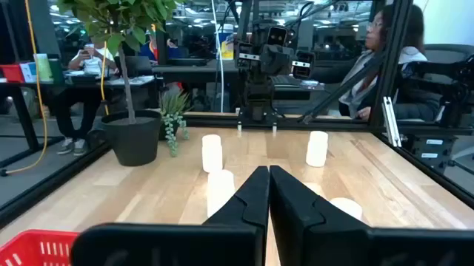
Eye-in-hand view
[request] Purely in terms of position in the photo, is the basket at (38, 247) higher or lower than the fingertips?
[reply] lower
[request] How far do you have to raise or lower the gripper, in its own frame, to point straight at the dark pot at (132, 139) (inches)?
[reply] 4.4 inches down
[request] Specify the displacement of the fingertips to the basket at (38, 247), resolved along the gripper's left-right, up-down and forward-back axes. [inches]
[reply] 8.7 inches left; 5.5 inches down; 3.8 inches forward
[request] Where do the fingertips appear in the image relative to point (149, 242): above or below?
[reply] above
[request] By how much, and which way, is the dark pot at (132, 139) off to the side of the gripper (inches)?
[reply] 8.7 inches left
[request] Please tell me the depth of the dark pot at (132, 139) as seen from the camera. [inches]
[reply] 18.4 inches
